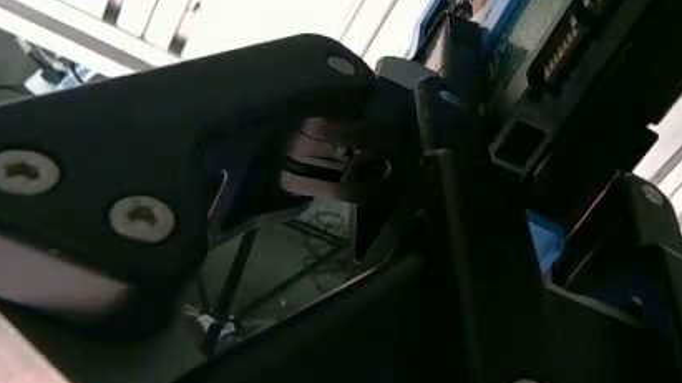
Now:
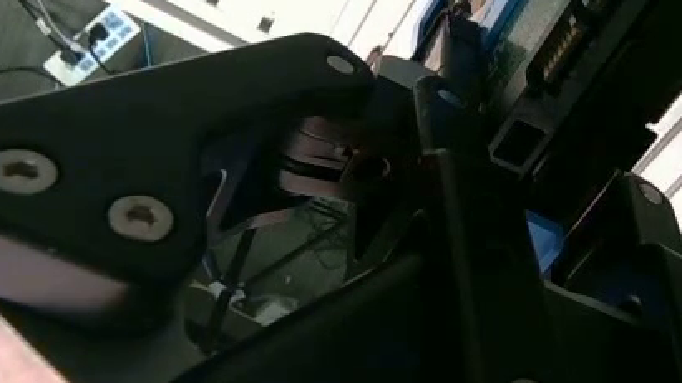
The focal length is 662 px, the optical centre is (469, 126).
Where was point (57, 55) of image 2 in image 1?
[38, 74]
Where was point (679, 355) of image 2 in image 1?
on the gripper
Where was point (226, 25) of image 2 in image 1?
hidden
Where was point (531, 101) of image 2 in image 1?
moved
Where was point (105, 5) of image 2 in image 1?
hidden
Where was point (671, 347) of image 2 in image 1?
on the gripper
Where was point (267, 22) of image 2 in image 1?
hidden
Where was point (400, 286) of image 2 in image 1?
on the gripper
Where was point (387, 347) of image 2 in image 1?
on the gripper
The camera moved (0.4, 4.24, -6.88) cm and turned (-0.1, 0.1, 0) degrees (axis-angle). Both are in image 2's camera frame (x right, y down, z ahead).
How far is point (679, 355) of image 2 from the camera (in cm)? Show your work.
In image 1: it moves with the camera, so can't triangulate
Depth by eye ≈ 8.2 cm
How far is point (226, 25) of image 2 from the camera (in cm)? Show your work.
In image 1: hidden, so can't triangulate
Depth by eye ≈ 48.0 cm
